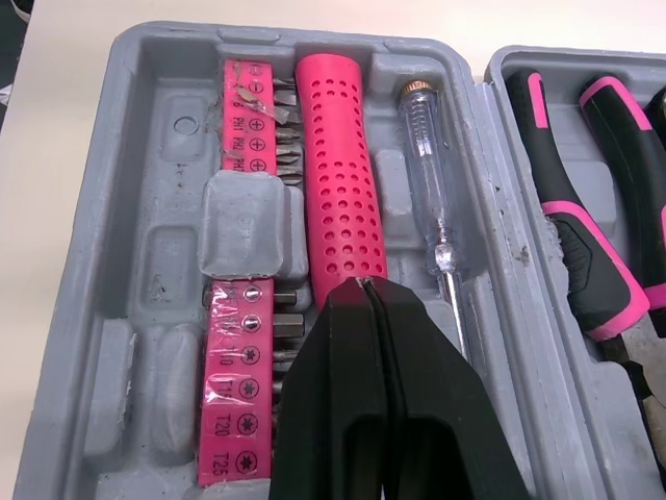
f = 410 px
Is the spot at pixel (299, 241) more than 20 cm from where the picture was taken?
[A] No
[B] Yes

[A] No

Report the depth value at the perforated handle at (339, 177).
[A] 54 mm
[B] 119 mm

[B] 119 mm

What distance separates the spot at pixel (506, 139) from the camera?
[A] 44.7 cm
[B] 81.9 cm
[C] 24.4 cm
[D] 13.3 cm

[D] 13.3 cm

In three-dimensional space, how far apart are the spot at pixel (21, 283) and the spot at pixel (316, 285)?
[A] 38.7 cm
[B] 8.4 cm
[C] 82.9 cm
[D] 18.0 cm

[B] 8.4 cm

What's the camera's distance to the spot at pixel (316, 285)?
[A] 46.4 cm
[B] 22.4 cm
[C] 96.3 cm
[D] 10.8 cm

[D] 10.8 cm

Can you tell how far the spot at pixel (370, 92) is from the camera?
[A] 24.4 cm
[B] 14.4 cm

[B] 14.4 cm

